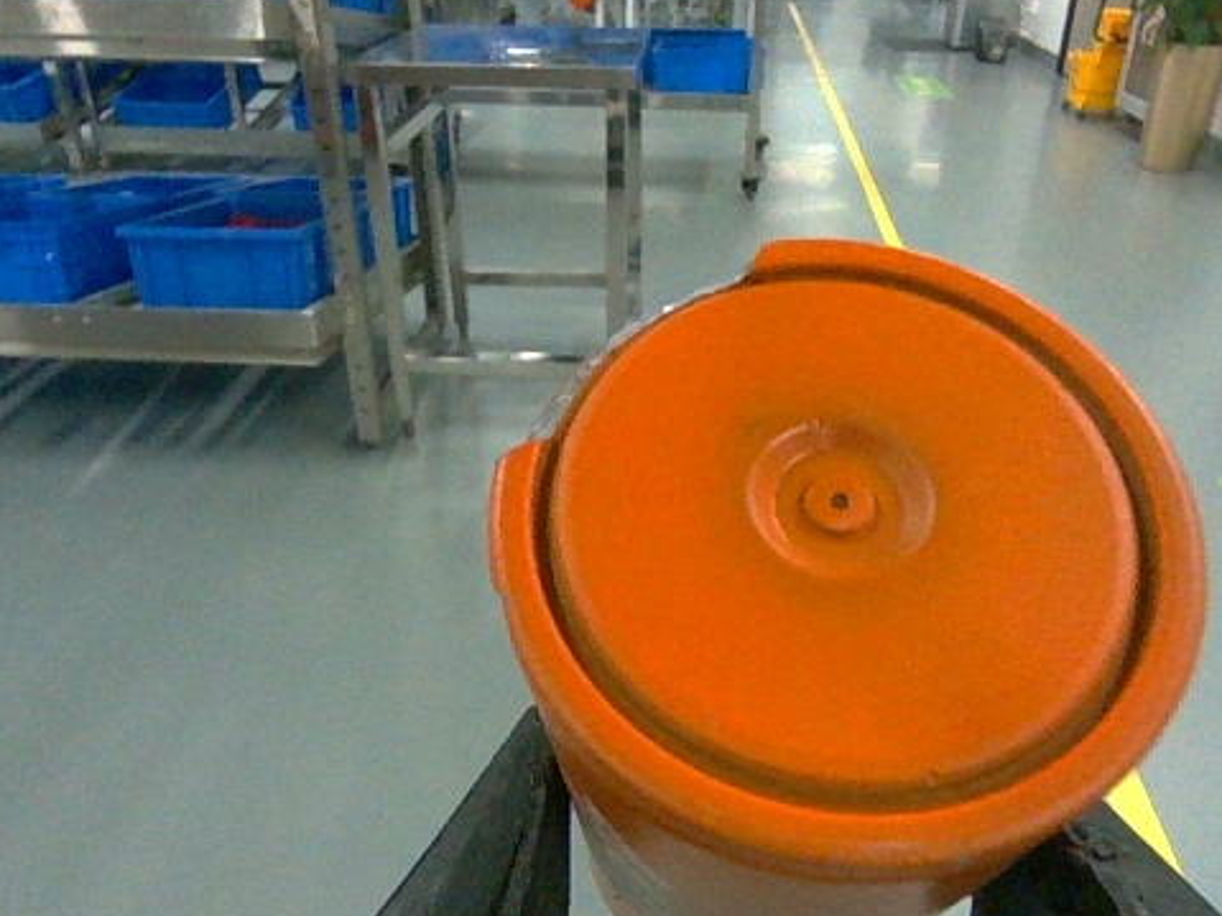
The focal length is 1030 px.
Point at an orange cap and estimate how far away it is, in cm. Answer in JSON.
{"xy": [850, 554], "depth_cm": 6.6}
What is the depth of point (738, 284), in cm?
7.5
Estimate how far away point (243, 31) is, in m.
1.658
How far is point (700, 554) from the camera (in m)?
0.065
